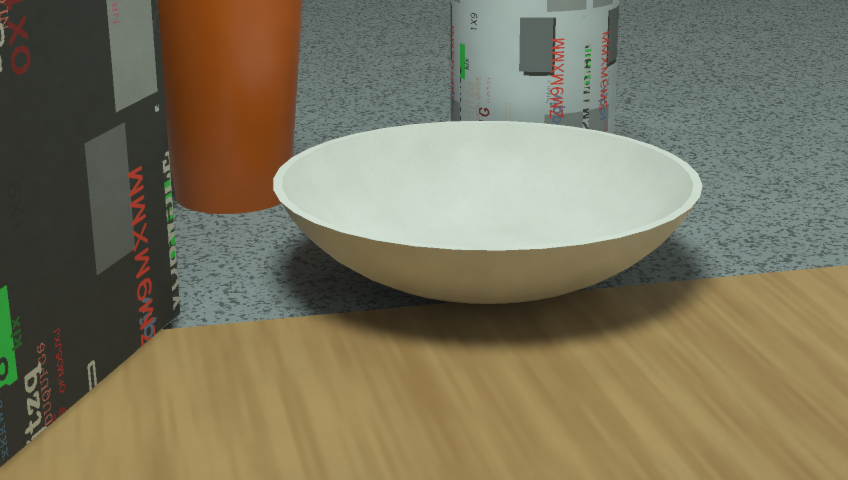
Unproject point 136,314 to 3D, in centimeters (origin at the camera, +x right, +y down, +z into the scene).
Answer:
(-8.7, 2.2, 41.9)

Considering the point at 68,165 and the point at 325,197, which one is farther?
the point at 325,197

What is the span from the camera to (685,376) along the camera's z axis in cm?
40.4

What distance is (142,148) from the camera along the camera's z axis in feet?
1.355

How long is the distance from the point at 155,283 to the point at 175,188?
0.138 metres

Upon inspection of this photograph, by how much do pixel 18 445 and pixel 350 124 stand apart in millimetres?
340

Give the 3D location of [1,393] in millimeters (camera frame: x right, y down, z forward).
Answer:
(-107, 39, 352)

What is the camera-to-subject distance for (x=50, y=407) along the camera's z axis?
1.233ft

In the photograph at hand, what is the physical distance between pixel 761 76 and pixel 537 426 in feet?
1.449

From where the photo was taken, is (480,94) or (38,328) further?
(480,94)

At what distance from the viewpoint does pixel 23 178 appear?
353 millimetres

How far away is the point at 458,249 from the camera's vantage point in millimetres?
409

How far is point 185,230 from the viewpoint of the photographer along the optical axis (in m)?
0.533

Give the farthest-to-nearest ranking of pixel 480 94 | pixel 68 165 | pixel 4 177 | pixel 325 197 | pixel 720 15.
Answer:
pixel 720 15, pixel 480 94, pixel 325 197, pixel 68 165, pixel 4 177

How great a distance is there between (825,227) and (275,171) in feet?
0.704

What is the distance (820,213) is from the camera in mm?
547

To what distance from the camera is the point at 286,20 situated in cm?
53.2

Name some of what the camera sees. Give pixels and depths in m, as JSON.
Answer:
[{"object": "bowl", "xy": [487, 206], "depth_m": 0.527}]
